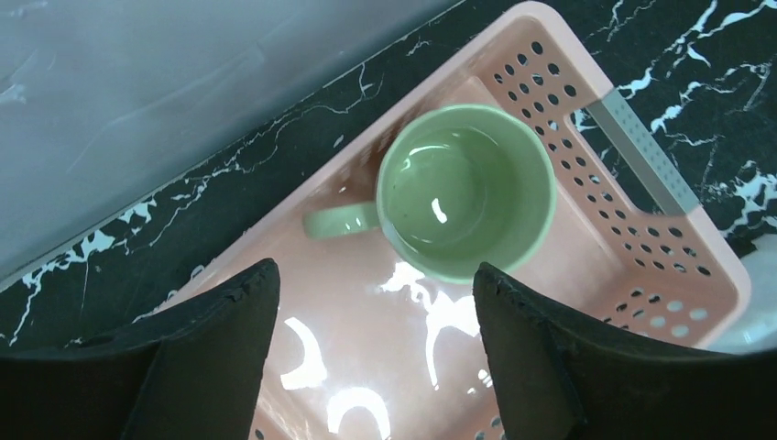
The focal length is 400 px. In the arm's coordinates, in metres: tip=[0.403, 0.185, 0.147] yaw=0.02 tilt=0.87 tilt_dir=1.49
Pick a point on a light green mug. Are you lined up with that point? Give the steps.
Light green mug: pixel (462, 208)
Going straight down, the gripper lands at: (355, 248)
Gap right in the picture ≈ 0.073 m
Gap up in the picture ≈ 0.028 m
Picture right, in the arm's axes = (cos(yaw), sin(yaw)) = (cos(0.02), sin(0.02)) = (1.000, 0.020)
Picture up, in the arm's axes = (-sin(yaw), cos(yaw)) = (-0.020, 1.000)
Move = gap right * picture right + gap up * picture up = 0.073 * (1.000, 0.020) + 0.028 * (-0.020, 1.000) = (0.072, 0.029) m
Target = tip + move = (0.403, 0.185) + (0.072, 0.029) = (0.475, 0.214) m
Distance to move = sqrt(0.072^2 + 0.029^2) = 0.078 m
Lined up (within 0.02 m)? 0.078 >= 0.02, so no
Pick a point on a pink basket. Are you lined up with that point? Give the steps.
Pink basket: pixel (376, 350)
Going straight down, the gripper lands at: (355, 248)
Gap right in the picture ≈ 0.015 m
Gap up in the picture ≈ -0.073 m
Picture right, in the arm's axes = (cos(yaw), sin(yaw)) = (cos(0.02), sin(0.02)) = (1.000, 0.020)
Picture up, in the arm's axes = (-sin(yaw), cos(yaw)) = (-0.020, 1.000)
Move = gap right * picture right + gap up * picture up = 0.015 * (1.000, 0.020) + (-0.073) * (-0.020, 1.000) = (0.016, -0.073) m
Target = tip + move = (0.403, 0.185) + (0.016, -0.073) = (0.419, 0.112) m
Distance to move = sqrt(0.016^2 + (-0.073)^2) = 0.075 m
Lined up (within 0.02 m)? 0.075 >= 0.02, so no
